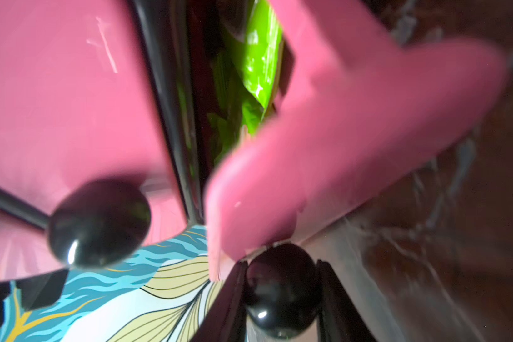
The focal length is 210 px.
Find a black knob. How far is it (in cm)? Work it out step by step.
Location: (282, 288)
Edges: (244, 291), (320, 291)
Size in the image = 320 − 244 = 76 px
True size ≈ 2.7 cm
Depth = focal length × true size ÷ size in the image = 210 × 2.7 ÷ 76 = 7.5 cm
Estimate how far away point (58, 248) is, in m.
0.068
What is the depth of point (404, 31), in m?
0.061
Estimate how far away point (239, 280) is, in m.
0.080
